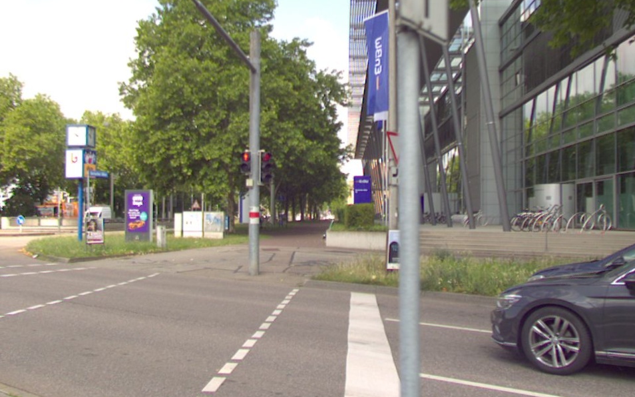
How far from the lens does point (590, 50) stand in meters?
37.4

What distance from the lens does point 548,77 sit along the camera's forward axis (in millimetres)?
45510

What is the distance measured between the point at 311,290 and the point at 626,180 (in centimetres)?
2370

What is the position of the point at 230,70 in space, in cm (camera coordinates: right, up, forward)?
(-496, 700, 3746)

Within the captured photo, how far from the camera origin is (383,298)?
1364 cm

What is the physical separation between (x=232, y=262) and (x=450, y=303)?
10.7 meters

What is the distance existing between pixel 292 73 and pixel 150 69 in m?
9.76

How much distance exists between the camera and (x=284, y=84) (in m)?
38.6

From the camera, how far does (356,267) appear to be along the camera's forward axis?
19.9 m

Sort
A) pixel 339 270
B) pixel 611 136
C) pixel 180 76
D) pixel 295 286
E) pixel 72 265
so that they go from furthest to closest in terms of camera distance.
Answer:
pixel 180 76 > pixel 611 136 > pixel 72 265 > pixel 339 270 > pixel 295 286

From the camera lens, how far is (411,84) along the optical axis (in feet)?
96.1

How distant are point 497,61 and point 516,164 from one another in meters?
8.04

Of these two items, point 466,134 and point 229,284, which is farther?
point 229,284

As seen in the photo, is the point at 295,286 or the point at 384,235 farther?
the point at 384,235

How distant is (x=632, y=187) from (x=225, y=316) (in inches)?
1074

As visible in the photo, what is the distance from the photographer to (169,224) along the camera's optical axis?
1104 inches

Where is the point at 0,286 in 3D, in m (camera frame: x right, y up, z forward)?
(-7.32, -1.98, 15.12)

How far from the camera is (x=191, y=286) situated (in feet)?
51.6

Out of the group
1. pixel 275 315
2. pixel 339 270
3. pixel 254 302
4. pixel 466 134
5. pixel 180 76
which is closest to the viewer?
pixel 275 315

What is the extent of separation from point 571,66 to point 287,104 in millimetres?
17274

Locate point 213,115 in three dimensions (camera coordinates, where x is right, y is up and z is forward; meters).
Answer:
(-6.58, 5.10, 41.97)

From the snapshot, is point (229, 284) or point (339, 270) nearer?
point (229, 284)

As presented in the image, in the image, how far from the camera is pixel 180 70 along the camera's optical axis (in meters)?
40.3
